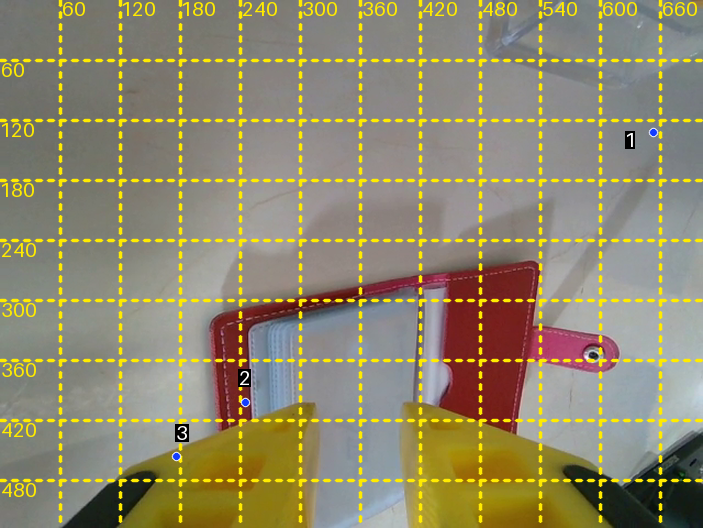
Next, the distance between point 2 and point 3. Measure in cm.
7.9 centimetres

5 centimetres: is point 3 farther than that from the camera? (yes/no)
yes

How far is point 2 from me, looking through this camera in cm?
14.6 centimetres

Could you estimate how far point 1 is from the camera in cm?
26.0 centimetres

